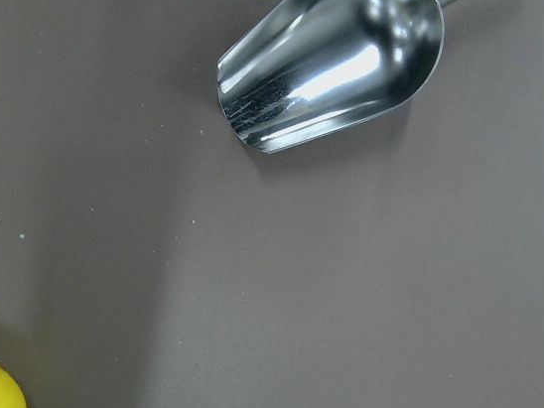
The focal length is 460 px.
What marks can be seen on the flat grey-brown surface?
It has small pale specks scattered over it.
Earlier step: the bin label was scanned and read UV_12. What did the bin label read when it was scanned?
It read UV_12
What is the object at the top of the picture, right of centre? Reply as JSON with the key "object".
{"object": "metal scoop"}
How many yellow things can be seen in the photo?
Just one
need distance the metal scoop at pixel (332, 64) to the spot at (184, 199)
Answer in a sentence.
The vector from the metal scoop at pixel (332, 64) to the spot at (184, 199) has a length of 13.6 cm.
